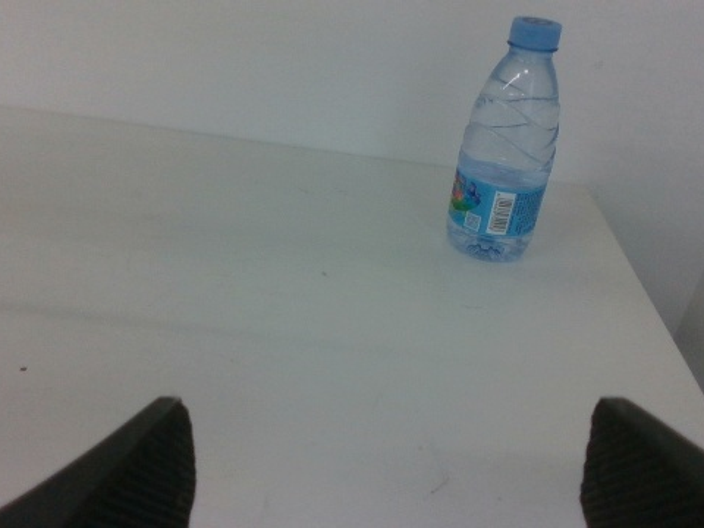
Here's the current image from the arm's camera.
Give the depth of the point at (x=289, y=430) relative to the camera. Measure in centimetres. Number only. 32.5
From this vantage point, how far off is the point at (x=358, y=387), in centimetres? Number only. 35.6
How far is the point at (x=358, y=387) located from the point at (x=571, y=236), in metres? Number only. 0.274
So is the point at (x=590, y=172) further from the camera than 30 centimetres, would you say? Yes.
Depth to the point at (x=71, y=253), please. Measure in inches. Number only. 17.0
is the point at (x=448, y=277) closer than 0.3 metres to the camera No.
